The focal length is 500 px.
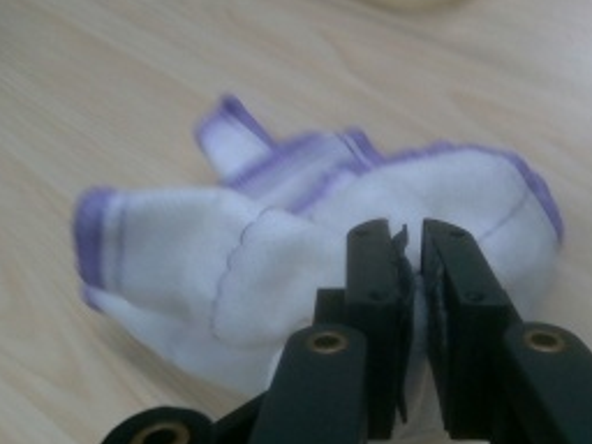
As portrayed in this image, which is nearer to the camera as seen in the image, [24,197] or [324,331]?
[324,331]

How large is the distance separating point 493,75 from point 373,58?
0.199ft

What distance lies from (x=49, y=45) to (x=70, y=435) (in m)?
0.232

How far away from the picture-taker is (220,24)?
294mm

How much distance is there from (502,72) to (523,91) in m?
0.016

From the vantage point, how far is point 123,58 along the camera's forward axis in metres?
0.292

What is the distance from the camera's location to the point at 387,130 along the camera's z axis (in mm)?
225

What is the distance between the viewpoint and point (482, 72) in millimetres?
234

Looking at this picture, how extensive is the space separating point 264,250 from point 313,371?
0.067m

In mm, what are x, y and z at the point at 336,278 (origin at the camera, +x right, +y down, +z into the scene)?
(11, 15, 130)

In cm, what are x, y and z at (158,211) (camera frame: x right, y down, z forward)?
(-3.7, -0.3, 14.4)

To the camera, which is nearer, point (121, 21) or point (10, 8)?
point (121, 21)

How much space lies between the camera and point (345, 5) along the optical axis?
0.929ft

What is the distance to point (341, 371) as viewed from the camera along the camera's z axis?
0.062 meters

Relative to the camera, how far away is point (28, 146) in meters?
0.264

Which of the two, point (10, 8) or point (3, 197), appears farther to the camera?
point (10, 8)

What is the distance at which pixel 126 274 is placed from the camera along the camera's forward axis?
0.493ft

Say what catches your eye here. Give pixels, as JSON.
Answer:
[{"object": "cloth", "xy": [331, 237]}]
